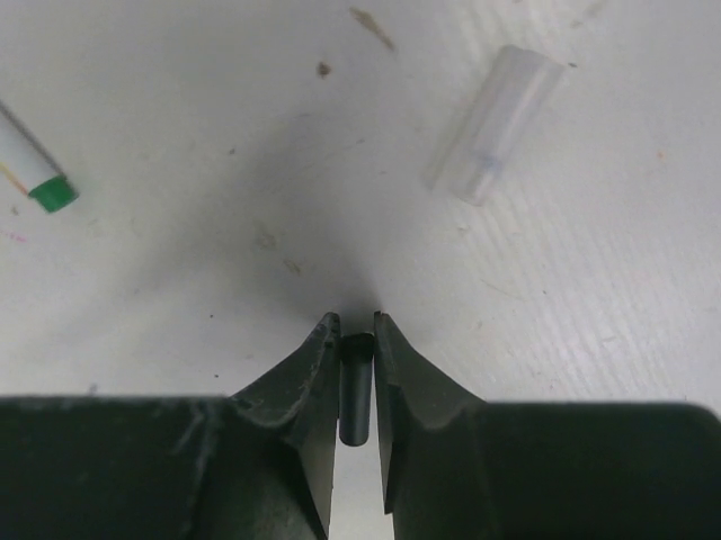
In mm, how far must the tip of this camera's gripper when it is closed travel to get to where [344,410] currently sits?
30

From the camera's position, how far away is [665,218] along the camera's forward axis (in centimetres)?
12.9

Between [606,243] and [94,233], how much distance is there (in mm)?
163

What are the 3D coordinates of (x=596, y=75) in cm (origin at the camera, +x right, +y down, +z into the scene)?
(6.1, -5.1, 11.3)

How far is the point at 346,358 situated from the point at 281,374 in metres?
0.053

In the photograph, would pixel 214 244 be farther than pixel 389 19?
Yes

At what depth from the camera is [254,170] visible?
0.130 m

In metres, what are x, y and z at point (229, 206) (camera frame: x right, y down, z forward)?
(-0.041, -0.021, 0.135)

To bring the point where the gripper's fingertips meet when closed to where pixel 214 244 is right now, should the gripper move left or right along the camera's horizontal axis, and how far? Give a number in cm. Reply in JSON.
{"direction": "left", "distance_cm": 4.6}

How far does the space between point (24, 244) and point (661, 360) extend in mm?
221

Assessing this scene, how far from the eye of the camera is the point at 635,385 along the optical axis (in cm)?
15.6

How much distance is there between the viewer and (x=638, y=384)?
0.156 meters

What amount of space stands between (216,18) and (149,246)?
0.238 feet

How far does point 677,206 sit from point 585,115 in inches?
1.60

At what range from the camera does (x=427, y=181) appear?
12.8 cm

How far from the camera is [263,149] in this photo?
0.416ft

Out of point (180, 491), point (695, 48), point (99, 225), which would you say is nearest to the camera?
point (180, 491)

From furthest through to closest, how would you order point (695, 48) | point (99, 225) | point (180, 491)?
point (99, 225)
point (695, 48)
point (180, 491)

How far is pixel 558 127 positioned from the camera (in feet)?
0.391

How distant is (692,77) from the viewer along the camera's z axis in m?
0.112

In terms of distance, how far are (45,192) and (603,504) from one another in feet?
0.501

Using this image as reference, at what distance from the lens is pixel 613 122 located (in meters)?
0.118

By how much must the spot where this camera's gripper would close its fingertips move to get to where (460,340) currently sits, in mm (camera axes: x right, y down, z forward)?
(35, 6, 3)

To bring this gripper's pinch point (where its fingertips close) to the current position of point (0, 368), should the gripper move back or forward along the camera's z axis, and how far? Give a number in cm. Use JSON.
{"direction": "forward", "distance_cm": 2.1}

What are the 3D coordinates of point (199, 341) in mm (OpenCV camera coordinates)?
(-59, 25, 159)
